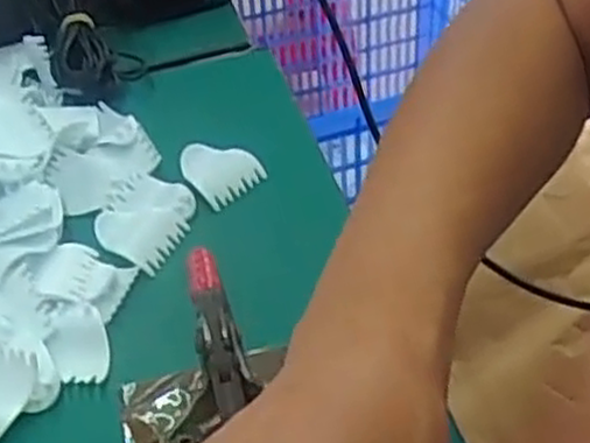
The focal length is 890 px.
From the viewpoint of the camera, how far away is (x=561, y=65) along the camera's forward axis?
0.353m

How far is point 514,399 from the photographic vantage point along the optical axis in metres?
0.747

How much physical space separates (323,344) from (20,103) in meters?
0.327

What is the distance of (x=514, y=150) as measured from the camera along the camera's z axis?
331 millimetres

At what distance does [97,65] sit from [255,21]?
967 mm

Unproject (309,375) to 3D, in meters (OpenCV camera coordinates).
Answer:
(0.004, 0.044, 0.253)

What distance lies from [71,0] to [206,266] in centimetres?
27.0

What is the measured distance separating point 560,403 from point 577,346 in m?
0.052

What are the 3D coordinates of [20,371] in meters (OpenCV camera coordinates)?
(-0.123, 0.067, 0.392)

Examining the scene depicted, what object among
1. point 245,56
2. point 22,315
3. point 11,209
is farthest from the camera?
point 245,56

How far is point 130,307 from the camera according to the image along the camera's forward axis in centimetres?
43.8

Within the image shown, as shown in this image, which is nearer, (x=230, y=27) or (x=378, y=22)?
(x=230, y=27)

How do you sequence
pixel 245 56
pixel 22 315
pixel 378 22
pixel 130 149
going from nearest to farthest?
pixel 22 315, pixel 130 149, pixel 245 56, pixel 378 22

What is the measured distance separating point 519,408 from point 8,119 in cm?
47.6

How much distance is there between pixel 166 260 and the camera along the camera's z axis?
46.6 cm

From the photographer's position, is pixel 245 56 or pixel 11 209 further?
pixel 245 56

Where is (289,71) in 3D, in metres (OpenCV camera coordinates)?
(-0.010, -0.266, 1.596)

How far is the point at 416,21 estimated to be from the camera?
157.7cm

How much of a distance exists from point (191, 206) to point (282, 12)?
107.3 cm

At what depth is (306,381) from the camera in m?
0.251

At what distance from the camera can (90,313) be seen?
0.429 meters

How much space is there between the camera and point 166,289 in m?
0.453
